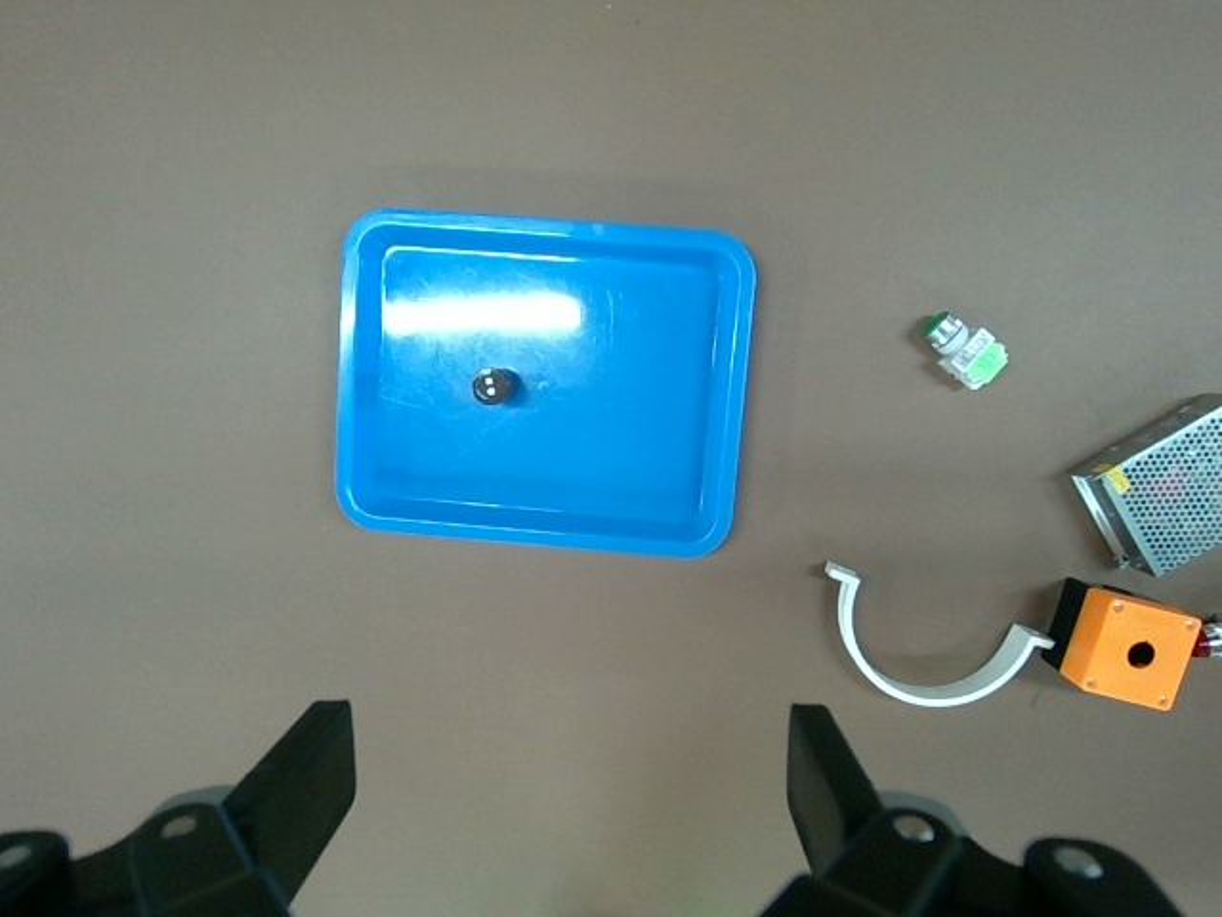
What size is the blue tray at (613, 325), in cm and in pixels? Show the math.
True span ≈ 33.4 cm
Edges: (338, 369), (743, 396)
Span in the image = √((743 - 338)² + (396 - 369)²) = 406 px
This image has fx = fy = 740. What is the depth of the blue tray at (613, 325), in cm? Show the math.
Depth = focal length × true span / span in the image = 740 × 33.4 / 406 = 60.9 cm
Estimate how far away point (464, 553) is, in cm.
65.1
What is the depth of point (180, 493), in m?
0.655
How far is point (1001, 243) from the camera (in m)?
0.599
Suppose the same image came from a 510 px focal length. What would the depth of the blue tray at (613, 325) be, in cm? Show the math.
Depth = focal length × true span / span in the image = 510 × 33.4 / 406 = 42.0 cm
